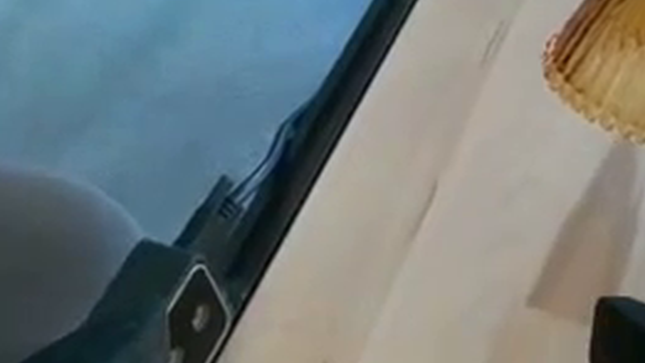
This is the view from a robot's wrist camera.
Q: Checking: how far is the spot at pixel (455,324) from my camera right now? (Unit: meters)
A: 0.309 meters.
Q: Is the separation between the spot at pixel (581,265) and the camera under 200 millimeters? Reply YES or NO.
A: NO.
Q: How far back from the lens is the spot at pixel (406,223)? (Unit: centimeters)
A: 34.0 centimeters.
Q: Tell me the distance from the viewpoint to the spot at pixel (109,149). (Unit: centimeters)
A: 150.3 centimeters.
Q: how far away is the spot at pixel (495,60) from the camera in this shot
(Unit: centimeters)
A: 39.3 centimeters.
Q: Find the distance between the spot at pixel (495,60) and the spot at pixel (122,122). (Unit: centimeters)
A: 124.1 centimeters.
